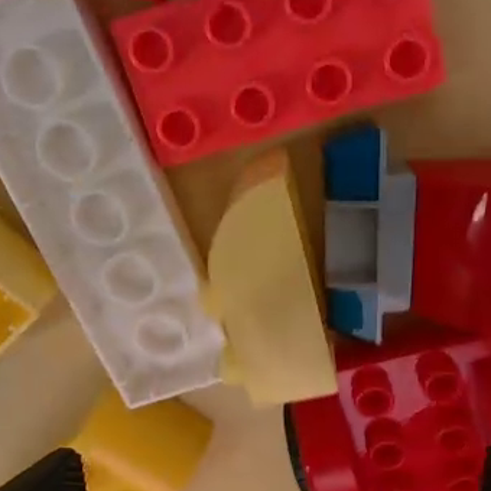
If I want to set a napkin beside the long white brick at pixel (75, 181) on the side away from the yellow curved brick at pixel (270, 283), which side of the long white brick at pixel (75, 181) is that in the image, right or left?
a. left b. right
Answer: a
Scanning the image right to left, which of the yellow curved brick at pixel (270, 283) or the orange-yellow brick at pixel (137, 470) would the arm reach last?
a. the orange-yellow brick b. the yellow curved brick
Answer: a
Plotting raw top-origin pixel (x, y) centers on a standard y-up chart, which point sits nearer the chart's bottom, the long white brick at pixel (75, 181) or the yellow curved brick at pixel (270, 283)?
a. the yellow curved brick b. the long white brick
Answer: b
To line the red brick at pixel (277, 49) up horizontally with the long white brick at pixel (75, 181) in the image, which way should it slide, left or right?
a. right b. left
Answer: b
